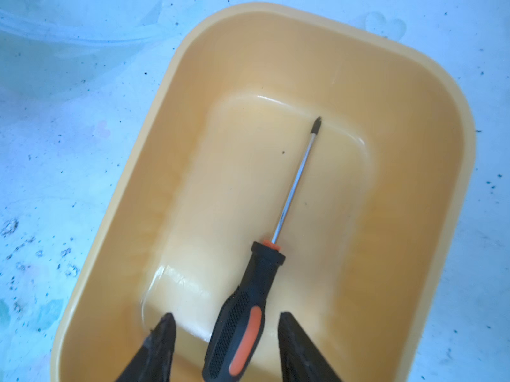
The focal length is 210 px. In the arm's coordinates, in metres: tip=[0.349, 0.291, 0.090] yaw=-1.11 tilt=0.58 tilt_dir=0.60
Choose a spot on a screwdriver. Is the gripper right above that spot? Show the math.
Screwdriver: at (240, 320)
Going straight down, the gripper lands at: (237, 281)
Offset right in the image ≈ 0.004 m
Offset up in the image ≈ -0.020 m
Image right, in the arm's axes = (cos(yaw), sin(yaw)) = (cos(-1.11), sin(-1.11)) = (0.445, -0.896)
Image up, in the arm's axes = (-sin(yaw), cos(yaw)) = (0.896, 0.445)
Move = offset right · image right + offset up · image up = 0.004 · (0.445, -0.896) + (-0.020) · (0.896, 0.445) = (-0.016, -0.012) m
New position = tip + move = (0.349, 0.291) + (-0.016, -0.012) = (0.333, 0.279) m
Distance to move = √((-0.016)² + (-0.012)²) = 0.02000 m
Lined up (within 0.02 m)? 0.02000 ≥ 0.02, so no
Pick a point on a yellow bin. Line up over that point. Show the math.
Yellow bin: at (270, 67)
Going straight down, the gripper lands at: (237, 281)
Offset right in the image ≈ 0.025 m
Offset up in the image ≈ 0.144 m
Image right, in the arm's axes = (cos(yaw), sin(yaw)) = (cos(-1.11), sin(-1.11)) = (0.445, -0.896)
Image up, in the arm's axes = (-sin(yaw), cos(yaw)) = (0.896, 0.445)
Move = offset right · image right + offset up · image up = 0.025 · (0.445, -0.896) + 0.144 · (0.896, 0.445) = (0.140, 0.042) m
New position = tip + move = (0.349, 0.291) + (0.140, 0.042) = (0.489, 0.333) m
Distance to move = √(0.140² + 0.042²) = 0.146 m
Lined up already (within 0.02 m)? 0.146 ≥ 0.02, so no
